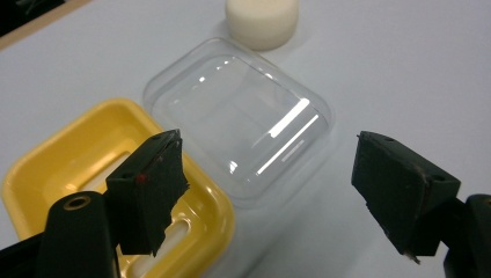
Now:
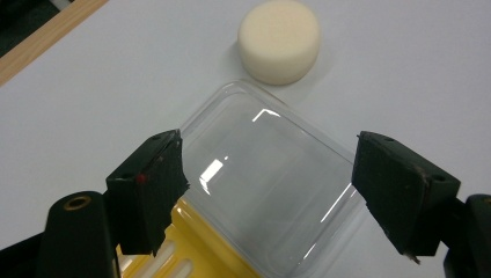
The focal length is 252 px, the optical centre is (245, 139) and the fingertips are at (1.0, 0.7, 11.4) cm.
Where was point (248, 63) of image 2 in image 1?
[232, 25]
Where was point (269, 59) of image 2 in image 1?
[249, 18]
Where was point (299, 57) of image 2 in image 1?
[278, 18]
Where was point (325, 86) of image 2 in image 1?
[303, 52]
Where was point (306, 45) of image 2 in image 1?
[284, 7]
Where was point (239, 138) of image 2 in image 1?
[219, 89]
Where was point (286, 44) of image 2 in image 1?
[266, 7]
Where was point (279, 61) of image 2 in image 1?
[259, 20]
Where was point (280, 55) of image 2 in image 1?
[260, 15]
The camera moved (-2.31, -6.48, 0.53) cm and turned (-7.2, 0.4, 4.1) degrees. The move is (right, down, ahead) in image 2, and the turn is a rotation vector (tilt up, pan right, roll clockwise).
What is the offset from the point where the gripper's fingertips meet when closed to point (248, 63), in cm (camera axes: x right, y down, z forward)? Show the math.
In image 1: (232, 25)
Lens distortion: small
Corrected for the turn = (232, 25) rotated by (7.2, -0.4, -4.1) degrees = (219, -14)
Parallax in y = -14 - 63 = -77 px
Pixels from centre = -14 - 139 = -153 px
Depth = (focal length * move down - pixels from centre * move ahead) / parallax = (252 * (-6.48) - (-153) * 0.53) / (-77) = (-1632.96 - (-81.09)) / (-77) = -1551.87 / (-77) = 20.2 cm
Right of the camera = (x - centre x) * depth / focal length = (248 - 245) * 20.2 / 252 = 0.2 cm
Down from the camera = (y - centre y) * depth / focal length = (63 - 139) * 20.2 / 252 = -6.1 cm
Offset = (right, down, depth) - fingertips = (0.2, -6.1, 20.2) - (1.0, 0.7, 11.4) = (-0.8, -6.8, 8.8) cm
Between the fingers? no
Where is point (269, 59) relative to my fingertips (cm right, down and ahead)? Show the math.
In image 1: (249, 18)
Lens distortion: small
Corrected for the turn = (249, 18) rotated by (7.2, -0.4, -4.1) degrees = (237, -24)
Parallax in y = -24 - 59 = -83 px
Pixels from centre = -24 - 139 = -163 px
Depth = (focal length * move down - pixels from centre * move ahead) / parallax = (252 * (-6.48) - (-163) * 0.53) / (-83) = (-1632.96 - (-86.39)) / (-83) = -1546.57 / (-83) = 18.6 cm
Right of the camera = (x - centre x) * depth / focal length = (269 - 245) * 18.6 / 252 = 1.8 cm
Down from the camera = (y - centre y) * depth / focal length = (59 - 139) * 18.6 / 252 = -5.9 cm
Offset = (right, down, depth) - fingertips = (1.8, -5.9, 18.6) - (1.0, 0.7, 11.4) = (0.8, -6.6, 7.2) cm
Between the fingers? no
